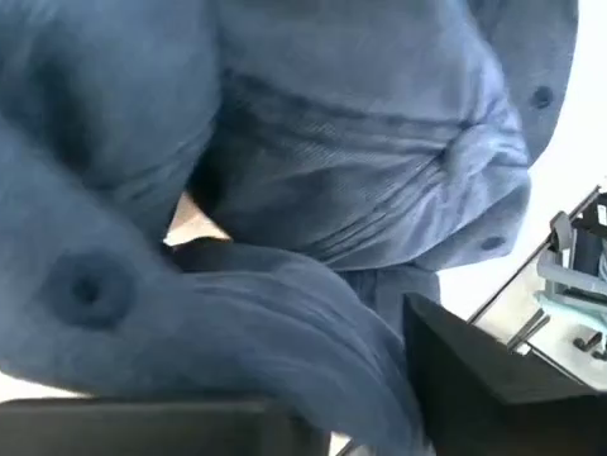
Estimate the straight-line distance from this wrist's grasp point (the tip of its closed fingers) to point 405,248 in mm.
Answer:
37

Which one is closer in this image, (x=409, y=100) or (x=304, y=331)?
(x=304, y=331)

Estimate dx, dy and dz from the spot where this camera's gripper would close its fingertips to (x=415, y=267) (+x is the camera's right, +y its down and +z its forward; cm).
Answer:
(2.2, -0.6, 3.1)

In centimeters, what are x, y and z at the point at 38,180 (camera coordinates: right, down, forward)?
(-5.8, -1.0, 9.3)

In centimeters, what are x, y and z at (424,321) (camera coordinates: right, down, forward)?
(2.5, 1.9, 8.3)

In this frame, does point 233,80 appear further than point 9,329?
Yes

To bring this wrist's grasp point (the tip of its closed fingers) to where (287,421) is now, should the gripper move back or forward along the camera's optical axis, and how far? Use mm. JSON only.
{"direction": "back", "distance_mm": 66}

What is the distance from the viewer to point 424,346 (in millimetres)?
83

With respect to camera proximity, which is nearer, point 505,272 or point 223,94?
point 223,94

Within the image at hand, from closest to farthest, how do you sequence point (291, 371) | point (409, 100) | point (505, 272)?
point (291, 371) < point (409, 100) < point (505, 272)

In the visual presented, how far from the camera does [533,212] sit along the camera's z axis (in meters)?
0.457

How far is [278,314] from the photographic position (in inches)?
3.38

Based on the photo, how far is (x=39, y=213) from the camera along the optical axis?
9.2cm

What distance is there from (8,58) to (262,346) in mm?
95

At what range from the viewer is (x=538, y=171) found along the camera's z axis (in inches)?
17.16

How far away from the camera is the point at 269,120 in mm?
136

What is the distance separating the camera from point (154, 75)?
0.382ft

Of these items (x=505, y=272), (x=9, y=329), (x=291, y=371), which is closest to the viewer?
(x=291, y=371)

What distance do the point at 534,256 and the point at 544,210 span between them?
0.197 feet

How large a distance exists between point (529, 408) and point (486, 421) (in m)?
0.013

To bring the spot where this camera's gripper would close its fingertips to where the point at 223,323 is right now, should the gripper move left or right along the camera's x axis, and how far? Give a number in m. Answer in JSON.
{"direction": "left", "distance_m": 0.033}

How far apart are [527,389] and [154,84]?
0.114 meters

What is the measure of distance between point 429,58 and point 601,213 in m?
0.708

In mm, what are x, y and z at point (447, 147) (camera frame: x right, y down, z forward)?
(48, -27, 135)

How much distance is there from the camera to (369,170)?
0.135 metres

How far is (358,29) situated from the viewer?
12.9 cm

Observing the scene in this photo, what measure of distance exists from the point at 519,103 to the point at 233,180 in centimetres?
12.2
